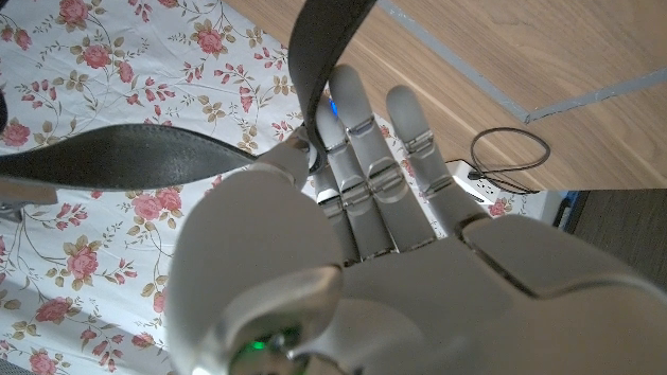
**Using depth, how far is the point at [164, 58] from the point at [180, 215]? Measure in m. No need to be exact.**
Estimated: 0.34 meters.

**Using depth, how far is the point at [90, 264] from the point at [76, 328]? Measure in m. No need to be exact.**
Estimated: 0.13 meters.

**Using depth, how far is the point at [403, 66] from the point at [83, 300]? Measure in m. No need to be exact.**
Estimated: 0.79 meters.

